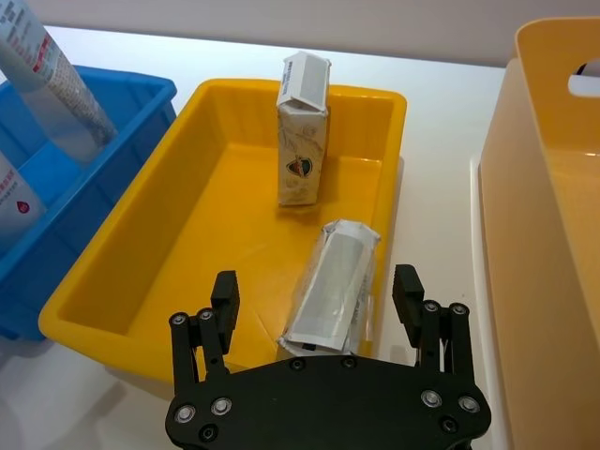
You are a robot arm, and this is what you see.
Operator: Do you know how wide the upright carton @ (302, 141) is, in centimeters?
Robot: ~3.3 centimeters.
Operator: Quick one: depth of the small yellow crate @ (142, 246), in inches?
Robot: ~10.4 inches.
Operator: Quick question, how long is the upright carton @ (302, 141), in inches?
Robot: ~4.6 inches.
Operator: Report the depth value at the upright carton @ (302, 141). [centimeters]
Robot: ~25.3 centimeters.
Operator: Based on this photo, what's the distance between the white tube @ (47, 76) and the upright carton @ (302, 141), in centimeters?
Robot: ~19.4 centimeters.
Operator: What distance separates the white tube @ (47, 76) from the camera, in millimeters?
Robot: ~267 millimeters.
